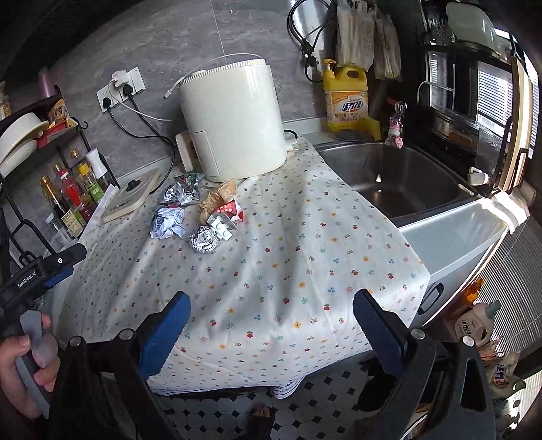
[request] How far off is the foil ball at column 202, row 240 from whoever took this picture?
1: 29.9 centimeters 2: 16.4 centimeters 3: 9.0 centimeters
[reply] 1
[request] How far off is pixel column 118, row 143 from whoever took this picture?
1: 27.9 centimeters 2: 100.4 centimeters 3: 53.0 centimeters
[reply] 3
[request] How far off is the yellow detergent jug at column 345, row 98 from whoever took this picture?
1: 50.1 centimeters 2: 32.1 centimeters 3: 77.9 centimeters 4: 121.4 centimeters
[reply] 1
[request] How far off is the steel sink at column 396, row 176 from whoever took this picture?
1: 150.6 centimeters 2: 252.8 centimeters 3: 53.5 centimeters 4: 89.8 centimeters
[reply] 3
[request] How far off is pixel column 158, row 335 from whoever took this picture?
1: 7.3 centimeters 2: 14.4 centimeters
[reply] 1
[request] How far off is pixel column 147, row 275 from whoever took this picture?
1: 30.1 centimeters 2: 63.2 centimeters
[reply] 1
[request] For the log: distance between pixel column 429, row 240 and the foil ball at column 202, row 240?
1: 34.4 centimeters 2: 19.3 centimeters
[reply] 1
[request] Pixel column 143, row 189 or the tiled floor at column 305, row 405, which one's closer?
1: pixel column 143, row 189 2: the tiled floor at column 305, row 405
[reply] 1
